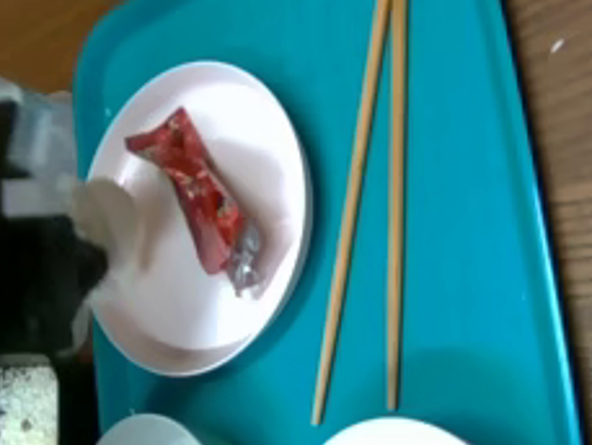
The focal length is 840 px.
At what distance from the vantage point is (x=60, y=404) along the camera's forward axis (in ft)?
1.713

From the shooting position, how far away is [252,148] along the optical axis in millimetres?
487

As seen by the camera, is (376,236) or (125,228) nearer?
(376,236)

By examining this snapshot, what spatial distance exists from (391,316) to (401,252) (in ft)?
0.108

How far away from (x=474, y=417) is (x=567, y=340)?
2.36 inches

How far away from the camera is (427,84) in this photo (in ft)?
1.421

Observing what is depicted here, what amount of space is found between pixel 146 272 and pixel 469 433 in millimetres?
233

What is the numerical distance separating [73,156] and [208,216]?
0.152 m

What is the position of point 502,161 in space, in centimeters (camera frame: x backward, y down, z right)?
(-40.3, -2.7, 9.6)

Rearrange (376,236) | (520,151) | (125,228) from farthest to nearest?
(125,228) > (376,236) > (520,151)

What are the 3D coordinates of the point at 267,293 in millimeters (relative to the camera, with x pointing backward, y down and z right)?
(-464, 40, -16)

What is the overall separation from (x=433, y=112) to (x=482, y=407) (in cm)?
14.7

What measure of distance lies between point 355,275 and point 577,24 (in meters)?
0.158

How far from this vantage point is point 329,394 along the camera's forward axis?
17.30 inches

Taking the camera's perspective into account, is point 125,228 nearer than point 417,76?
No

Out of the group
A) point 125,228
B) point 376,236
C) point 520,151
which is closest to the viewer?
point 520,151

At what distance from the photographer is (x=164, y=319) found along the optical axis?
1.686ft

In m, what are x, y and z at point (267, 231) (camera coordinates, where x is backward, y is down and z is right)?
(-0.471, 0.006, -0.016)

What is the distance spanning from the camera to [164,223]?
20.57 inches

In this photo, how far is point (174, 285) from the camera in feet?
1.687

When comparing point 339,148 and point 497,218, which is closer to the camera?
point 497,218

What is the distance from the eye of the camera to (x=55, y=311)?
0.397 m

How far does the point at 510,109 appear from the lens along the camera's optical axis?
0.395m
